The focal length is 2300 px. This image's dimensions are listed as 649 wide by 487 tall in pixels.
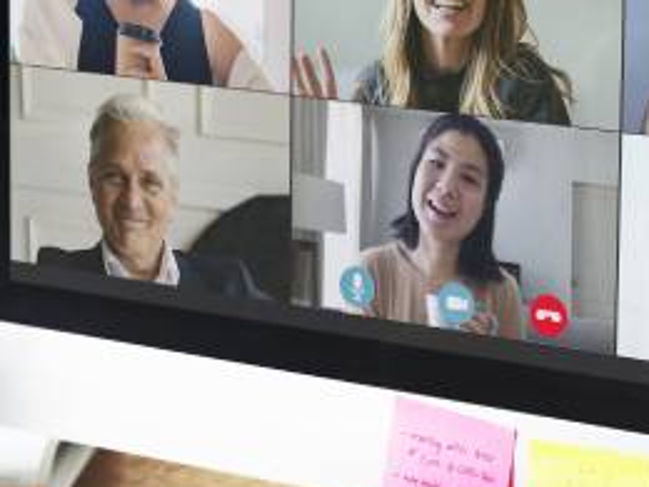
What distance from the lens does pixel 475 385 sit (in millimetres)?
1227

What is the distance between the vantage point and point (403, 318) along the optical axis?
4.07 ft

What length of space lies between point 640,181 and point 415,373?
172mm

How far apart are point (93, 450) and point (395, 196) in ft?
1.34

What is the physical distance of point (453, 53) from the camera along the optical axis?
118 centimetres

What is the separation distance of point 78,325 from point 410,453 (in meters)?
0.22

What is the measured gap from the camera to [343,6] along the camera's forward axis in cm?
121

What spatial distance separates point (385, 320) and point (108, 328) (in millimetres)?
179

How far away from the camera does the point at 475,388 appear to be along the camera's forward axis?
4.03 ft

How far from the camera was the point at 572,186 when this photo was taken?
1.18 m

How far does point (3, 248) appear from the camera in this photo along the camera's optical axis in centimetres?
136

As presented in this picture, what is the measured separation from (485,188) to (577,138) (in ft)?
0.19

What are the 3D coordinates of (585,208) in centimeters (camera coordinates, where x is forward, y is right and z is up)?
(118, 13, 2)

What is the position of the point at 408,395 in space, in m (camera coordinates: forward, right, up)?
(1.25, 0.04, -0.08)

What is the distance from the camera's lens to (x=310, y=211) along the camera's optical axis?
1248 millimetres

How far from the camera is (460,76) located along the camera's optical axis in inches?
46.7

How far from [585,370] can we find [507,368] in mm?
42

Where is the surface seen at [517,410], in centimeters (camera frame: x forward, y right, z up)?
(122, 10, -9)
